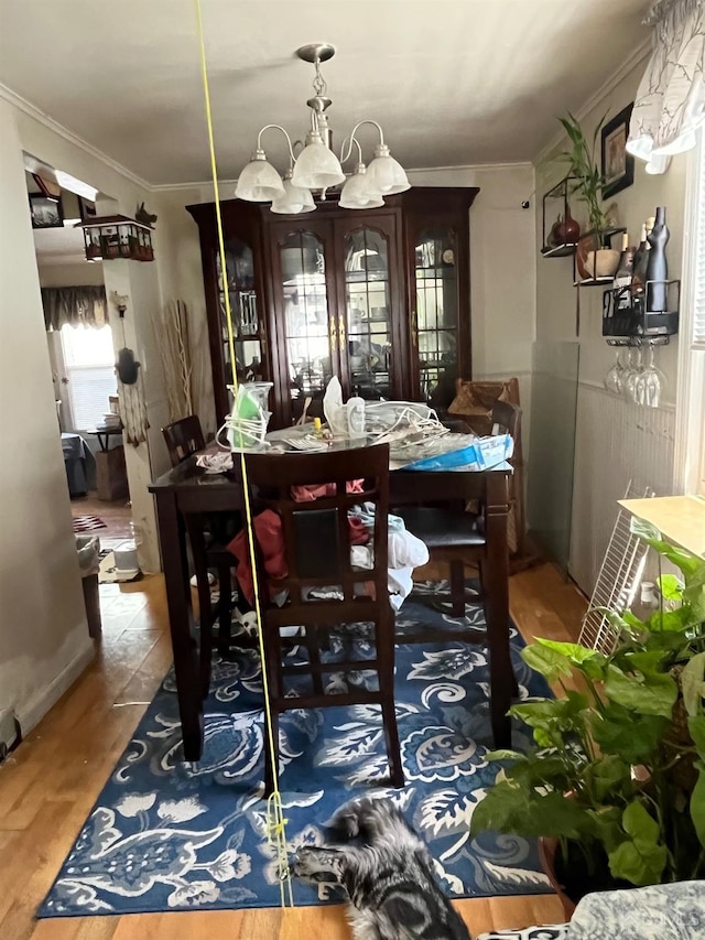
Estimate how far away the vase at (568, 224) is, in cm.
292.2
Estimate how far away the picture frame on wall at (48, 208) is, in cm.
327.9
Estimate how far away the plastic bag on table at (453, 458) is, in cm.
196.5
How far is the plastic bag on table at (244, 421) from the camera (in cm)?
200.2
